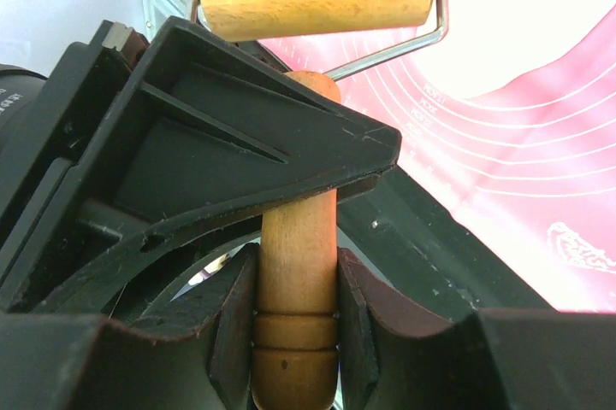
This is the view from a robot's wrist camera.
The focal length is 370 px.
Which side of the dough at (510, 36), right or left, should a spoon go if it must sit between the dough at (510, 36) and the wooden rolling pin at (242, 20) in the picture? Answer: left
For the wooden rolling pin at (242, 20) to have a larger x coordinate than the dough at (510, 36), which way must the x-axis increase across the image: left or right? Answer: left
